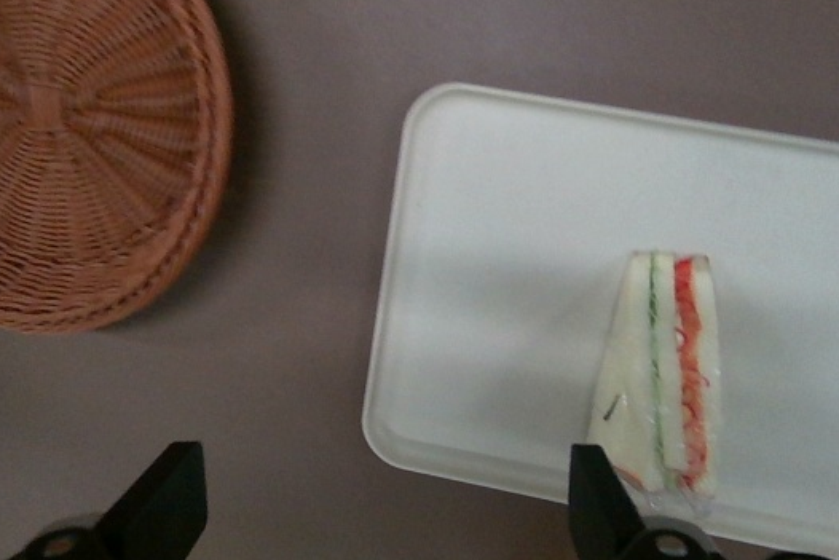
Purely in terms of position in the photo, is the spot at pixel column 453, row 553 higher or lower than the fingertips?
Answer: lower
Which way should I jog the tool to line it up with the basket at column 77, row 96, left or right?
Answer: left
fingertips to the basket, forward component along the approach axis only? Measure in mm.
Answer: 272 mm
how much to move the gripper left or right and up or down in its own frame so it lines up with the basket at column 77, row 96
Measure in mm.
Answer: 228 mm left, then 114 mm up
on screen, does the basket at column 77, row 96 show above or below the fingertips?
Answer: above
